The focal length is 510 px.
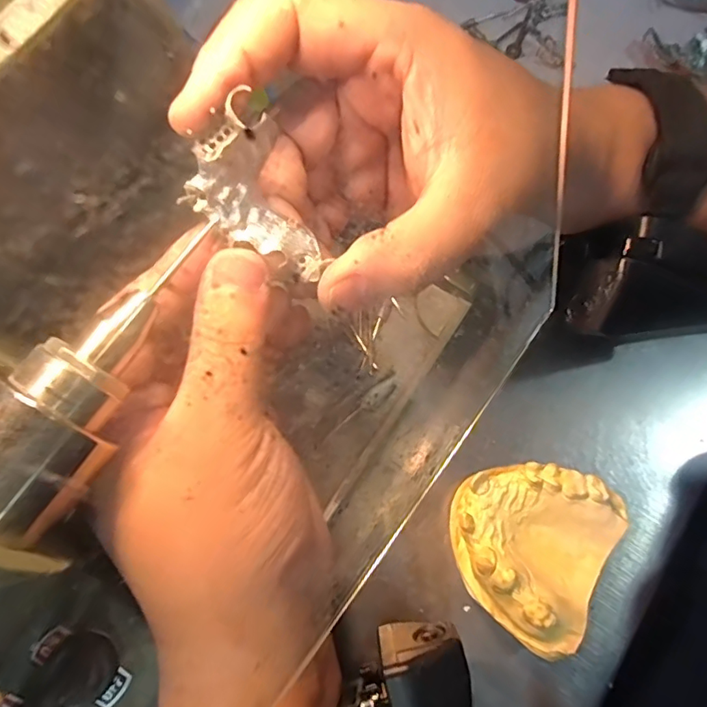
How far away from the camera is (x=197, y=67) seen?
0.132 meters

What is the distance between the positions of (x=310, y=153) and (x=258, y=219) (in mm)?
33

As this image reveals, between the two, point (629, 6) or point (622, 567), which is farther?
point (629, 6)

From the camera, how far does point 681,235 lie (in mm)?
200

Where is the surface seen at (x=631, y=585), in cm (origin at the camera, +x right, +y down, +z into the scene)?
(12.4, 10.4, 22.7)

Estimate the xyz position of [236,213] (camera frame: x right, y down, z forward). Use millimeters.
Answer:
(-35, -42, 151)

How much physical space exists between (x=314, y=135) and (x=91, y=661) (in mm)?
180

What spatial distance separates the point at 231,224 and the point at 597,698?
237 millimetres

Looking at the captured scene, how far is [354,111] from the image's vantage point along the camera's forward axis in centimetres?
16.7

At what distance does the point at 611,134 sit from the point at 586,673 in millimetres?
217

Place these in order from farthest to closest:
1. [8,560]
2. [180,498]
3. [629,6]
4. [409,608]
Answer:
1. [629,6]
2. [409,608]
3. [180,498]
4. [8,560]

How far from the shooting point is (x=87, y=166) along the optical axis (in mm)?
180

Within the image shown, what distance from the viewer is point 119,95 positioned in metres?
0.180

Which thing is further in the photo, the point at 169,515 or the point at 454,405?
the point at 454,405

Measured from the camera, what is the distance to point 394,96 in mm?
158

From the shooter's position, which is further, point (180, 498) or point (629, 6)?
point (629, 6)

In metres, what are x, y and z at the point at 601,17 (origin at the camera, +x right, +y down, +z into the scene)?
(0.160, -0.218, 0.329)

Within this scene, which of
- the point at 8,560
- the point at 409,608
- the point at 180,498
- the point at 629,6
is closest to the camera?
the point at 8,560

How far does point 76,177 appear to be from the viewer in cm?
17.9

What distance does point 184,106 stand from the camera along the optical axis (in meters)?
0.133

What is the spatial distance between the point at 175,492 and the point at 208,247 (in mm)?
72

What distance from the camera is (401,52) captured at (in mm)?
147

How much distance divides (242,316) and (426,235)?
5.9 centimetres
